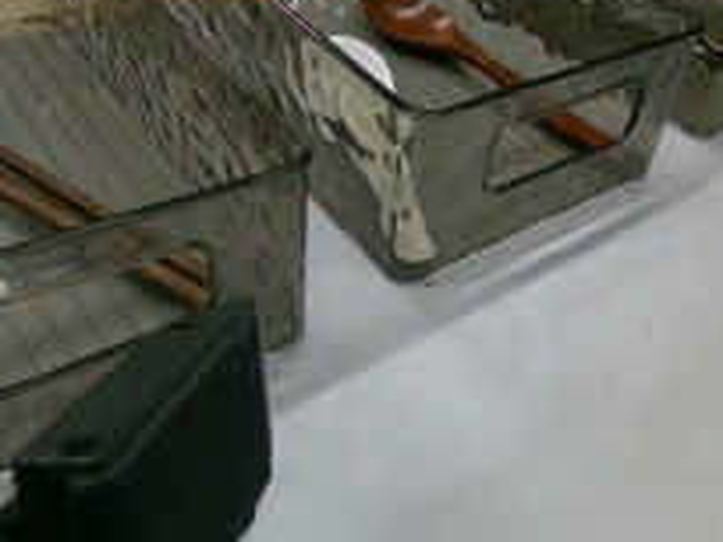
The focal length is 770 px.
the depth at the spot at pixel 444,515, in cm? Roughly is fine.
~23 centimetres

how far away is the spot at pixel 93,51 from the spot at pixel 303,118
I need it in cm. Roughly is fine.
~13 centimetres

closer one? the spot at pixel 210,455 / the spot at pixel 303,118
The spot at pixel 210,455

